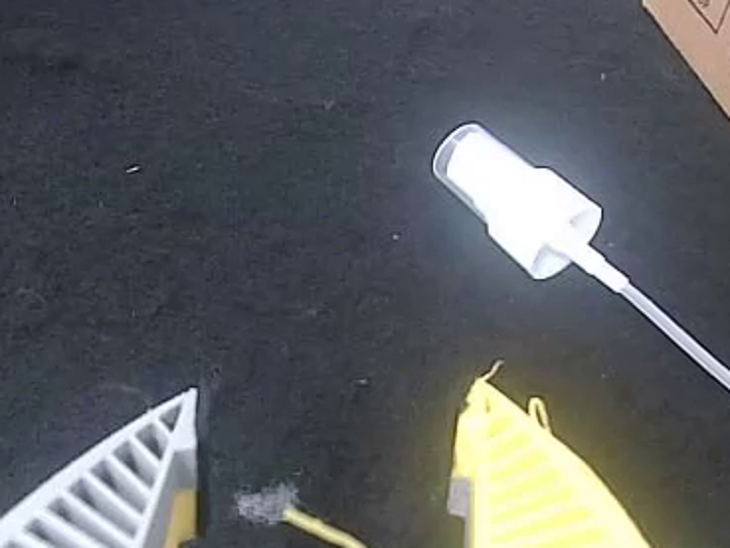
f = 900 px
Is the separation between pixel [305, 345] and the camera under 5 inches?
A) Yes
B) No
B)

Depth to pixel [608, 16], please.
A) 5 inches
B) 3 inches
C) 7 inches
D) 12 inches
D)

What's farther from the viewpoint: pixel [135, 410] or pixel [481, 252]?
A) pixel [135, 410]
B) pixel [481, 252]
B)

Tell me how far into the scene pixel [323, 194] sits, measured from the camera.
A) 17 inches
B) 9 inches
B)

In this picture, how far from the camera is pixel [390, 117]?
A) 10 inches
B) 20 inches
A)

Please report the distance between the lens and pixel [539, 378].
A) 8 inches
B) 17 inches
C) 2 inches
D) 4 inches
A)

